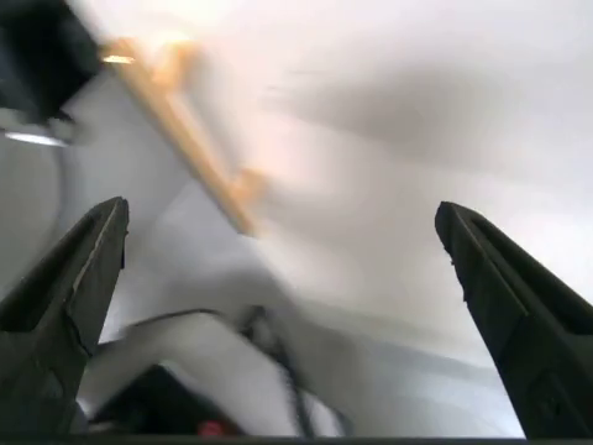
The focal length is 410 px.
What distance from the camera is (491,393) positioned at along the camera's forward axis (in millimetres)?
620

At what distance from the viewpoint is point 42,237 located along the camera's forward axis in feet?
2.338

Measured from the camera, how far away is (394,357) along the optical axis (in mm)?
674

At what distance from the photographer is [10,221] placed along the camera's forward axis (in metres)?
0.690

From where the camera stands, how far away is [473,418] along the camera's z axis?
0.616 metres

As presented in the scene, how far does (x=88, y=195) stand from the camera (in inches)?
29.06

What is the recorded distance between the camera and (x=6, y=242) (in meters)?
0.690

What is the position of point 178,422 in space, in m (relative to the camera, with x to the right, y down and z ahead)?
(-0.152, 0.258, 0.512)

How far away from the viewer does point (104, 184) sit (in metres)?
0.765

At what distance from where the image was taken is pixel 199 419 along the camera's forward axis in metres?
0.506
